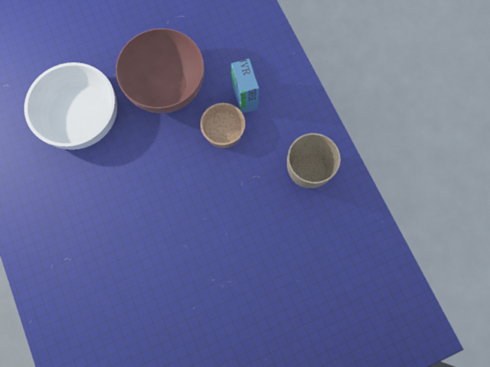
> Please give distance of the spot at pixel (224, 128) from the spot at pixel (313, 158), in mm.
around 154 mm
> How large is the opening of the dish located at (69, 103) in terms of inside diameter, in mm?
around 134 mm
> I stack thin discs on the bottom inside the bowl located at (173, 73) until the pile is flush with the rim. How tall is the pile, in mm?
around 61 mm
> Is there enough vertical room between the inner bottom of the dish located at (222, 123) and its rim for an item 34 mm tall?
no
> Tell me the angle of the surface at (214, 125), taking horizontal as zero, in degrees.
around 0°
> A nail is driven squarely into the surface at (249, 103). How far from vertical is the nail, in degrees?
around 90°
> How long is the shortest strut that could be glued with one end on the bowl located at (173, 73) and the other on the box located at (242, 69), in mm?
around 44 mm
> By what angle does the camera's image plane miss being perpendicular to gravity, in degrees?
around 14°
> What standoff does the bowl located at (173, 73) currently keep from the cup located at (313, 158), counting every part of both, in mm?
around 172 mm
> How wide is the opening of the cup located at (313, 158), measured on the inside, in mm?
around 73 mm
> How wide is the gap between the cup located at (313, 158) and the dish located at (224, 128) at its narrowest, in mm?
around 83 mm
